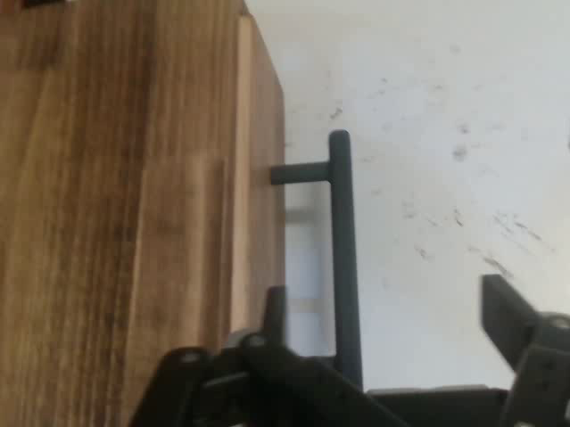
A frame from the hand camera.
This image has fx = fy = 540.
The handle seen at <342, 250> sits 34.0 cm from the camera.
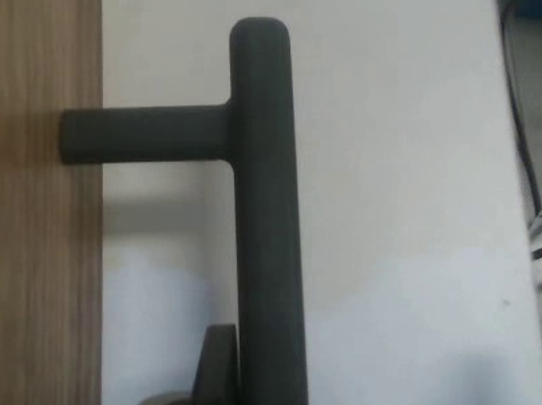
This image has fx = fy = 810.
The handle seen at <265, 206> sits 17.0 cm from the camera.
